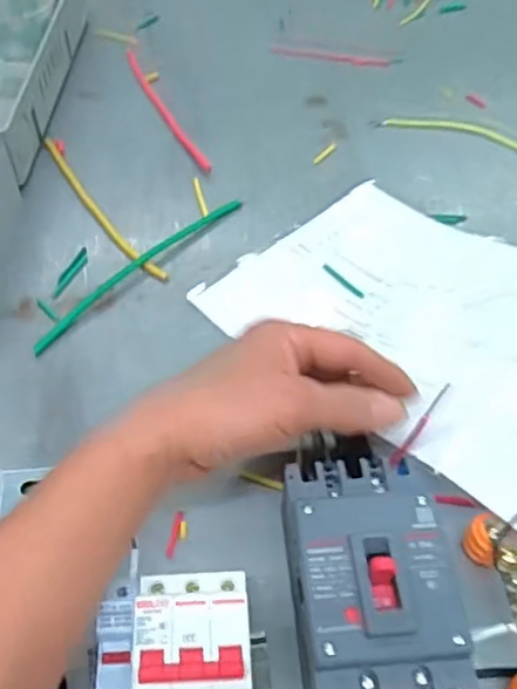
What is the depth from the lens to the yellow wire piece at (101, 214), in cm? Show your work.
Edge pixels: (44, 141), (163, 281)
True span across the view ≈ 16.0 cm
Apparent span = √((163 − 44)² + (281 − 141)²) = 184 px
Focal length ≈ 700 px
Distance = focal length × true span / apparent span = 700 × 16.0 / 184 = 60.9 cm
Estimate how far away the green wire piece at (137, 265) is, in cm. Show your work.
Edge pixels: (33, 348), (235, 200)
True span across the view ≈ 20.1 cm
Apparent span = √((235 − 33)² + (348 − 200)²) = 250 px
Distance = focal length × true span / apparent span = 700 × 20.1 / 250 = 56.3 cm
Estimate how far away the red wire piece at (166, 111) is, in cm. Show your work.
Edge pixels: (126, 53), (208, 174)
True span across the view ≈ 14.3 cm
Apparent span = √((208 − 126)² + (174 − 53)²) = 146 px
Distance = focal length × true span / apparent span = 700 × 14.3 / 146 = 68.6 cm
